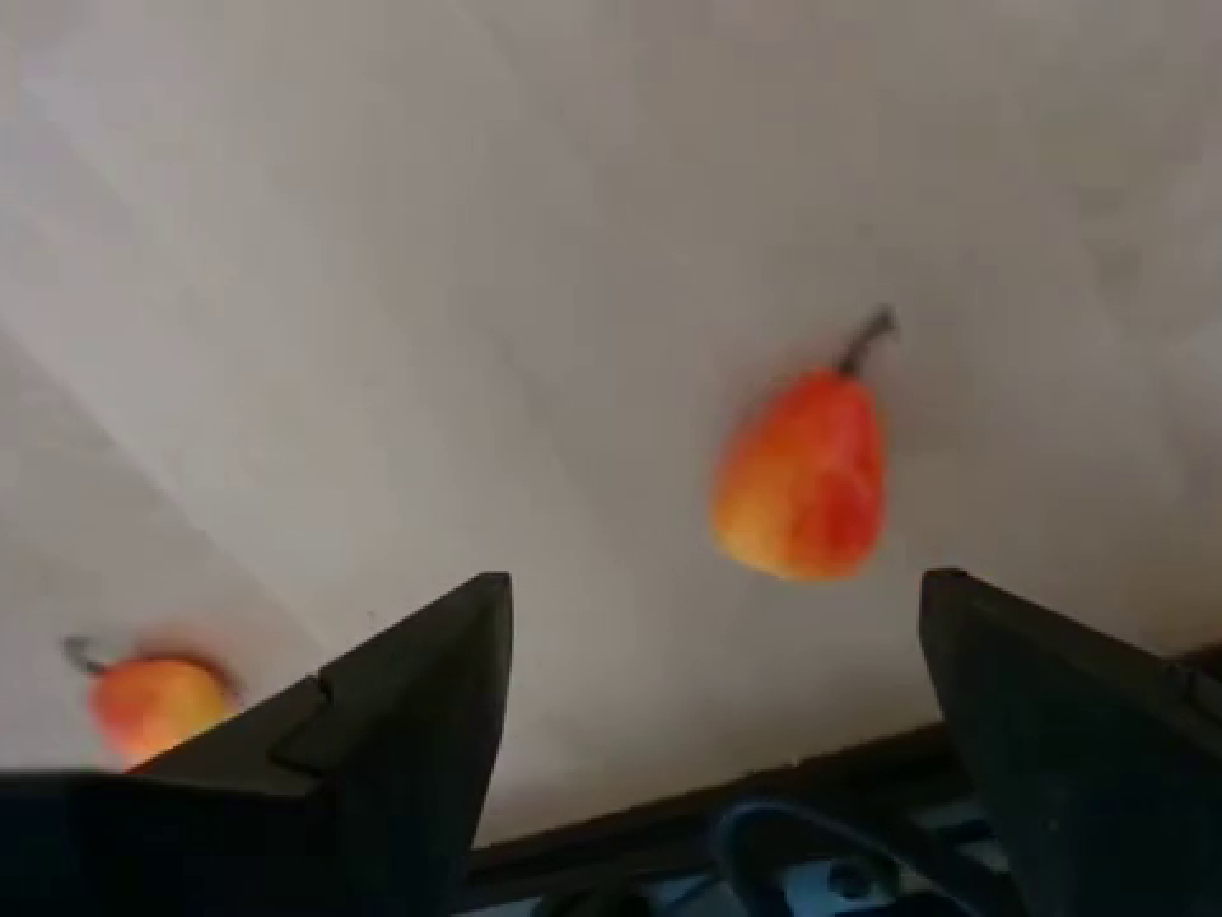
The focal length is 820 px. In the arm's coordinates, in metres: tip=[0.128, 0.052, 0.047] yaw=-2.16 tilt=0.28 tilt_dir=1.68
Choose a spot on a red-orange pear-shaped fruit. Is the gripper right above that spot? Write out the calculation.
Red-orange pear-shaped fruit: pixel (798, 510)
Spot straight below the gripper: (739, 483)
Error right in the picture ≈ 0.009 m
Error up in the picture ≈ -0.001 m
Picture right, in the arm's axes = (cos(yaw), sin(yaw)) = (cos(-2.16), sin(-2.16)) = (-0.556, -0.831)
Picture up, in the arm's axes = (-sin(yaw), cos(yaw)) = (0.831, -0.556)
Move = error right × picture right + error up × picture up = 0.009 × (-0.556, -0.831) + (-0.001) × (0.831, -0.556) = (-0.006, -0.007) m
Goal = tip + move = (0.128, 0.052) + (-0.006, -0.007) = (0.122, 0.045) m
Length of the move = √((-0.006)² + (-0.007)²) = 0.009 m
Lined up (within 0.02 m)? 0.009 < 0.02, so yes
